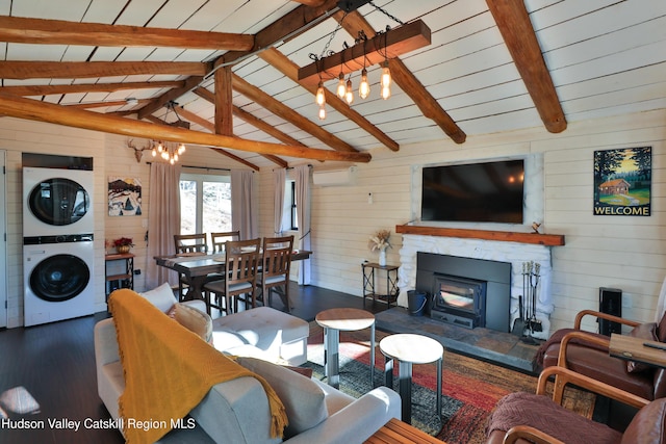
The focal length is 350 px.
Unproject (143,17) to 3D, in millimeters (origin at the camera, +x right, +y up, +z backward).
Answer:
(-1233, 1331, -2271)

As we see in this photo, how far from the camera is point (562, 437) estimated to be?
1464 millimetres

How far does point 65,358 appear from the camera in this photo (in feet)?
10.6

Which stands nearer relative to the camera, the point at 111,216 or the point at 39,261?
the point at 39,261

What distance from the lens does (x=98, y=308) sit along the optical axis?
15.3 ft

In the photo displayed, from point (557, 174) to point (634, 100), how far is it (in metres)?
0.86

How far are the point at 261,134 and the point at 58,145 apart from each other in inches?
105

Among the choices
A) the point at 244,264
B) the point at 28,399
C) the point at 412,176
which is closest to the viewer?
the point at 28,399

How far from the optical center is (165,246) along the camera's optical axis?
589 cm

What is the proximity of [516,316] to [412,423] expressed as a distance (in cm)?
216

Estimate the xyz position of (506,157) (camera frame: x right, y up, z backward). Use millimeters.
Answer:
(1967, 733, -3973)

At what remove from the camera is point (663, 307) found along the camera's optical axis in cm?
235

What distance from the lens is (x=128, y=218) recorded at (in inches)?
221

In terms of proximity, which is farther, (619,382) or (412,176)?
(412,176)

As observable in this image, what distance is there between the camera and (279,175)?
22.1ft

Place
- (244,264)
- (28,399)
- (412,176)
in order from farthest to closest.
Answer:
(412,176)
(244,264)
(28,399)

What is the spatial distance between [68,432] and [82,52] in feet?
8.50

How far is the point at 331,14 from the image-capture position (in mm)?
2535

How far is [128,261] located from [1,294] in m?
1.57

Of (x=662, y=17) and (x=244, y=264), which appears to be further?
(x=244, y=264)

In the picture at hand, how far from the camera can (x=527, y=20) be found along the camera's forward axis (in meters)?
2.43

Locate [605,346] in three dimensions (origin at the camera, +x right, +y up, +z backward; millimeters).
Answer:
(1782, -818, -2291)

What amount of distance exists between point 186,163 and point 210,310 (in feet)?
9.93
